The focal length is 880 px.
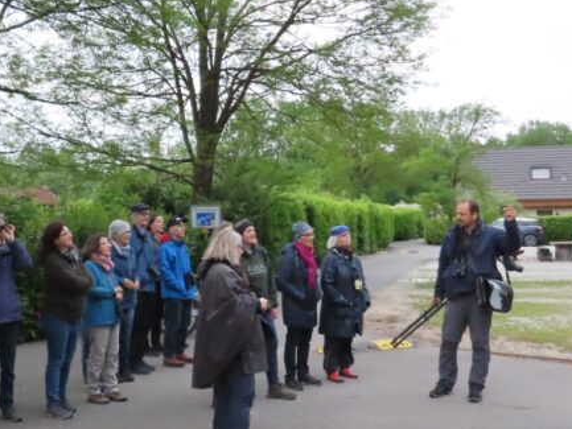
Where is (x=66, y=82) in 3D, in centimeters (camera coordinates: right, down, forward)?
(-317, -191, 1251)

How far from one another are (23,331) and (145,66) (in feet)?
16.7

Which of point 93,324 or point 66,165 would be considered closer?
point 93,324

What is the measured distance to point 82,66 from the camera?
42.8 feet

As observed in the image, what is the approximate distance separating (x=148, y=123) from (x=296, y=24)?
3.34m

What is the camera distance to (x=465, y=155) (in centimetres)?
5484

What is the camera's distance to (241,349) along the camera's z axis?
582cm

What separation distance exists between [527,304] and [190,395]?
9190 millimetres

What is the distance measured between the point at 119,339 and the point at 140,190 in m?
6.70

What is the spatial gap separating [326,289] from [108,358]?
2231 millimetres

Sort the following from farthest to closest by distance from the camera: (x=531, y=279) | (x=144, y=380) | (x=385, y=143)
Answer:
(x=531, y=279)
(x=385, y=143)
(x=144, y=380)

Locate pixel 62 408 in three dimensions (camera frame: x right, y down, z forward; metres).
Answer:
(-1.85, 1.61, 7.19)

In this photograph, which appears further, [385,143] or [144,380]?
[385,143]

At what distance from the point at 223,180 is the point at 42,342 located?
5.78 metres

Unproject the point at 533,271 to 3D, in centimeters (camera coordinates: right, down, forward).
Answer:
(662, 154, 2488)

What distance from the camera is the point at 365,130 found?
16783 millimetres

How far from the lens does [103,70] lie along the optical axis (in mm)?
13571

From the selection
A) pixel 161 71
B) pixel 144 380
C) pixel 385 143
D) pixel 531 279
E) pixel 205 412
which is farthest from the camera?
pixel 531 279

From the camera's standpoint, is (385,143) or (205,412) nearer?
(205,412)

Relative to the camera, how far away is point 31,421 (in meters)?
6.98

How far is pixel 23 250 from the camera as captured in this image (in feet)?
23.6

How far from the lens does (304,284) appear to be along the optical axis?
27.7 ft

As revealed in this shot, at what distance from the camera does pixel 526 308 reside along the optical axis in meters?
15.2
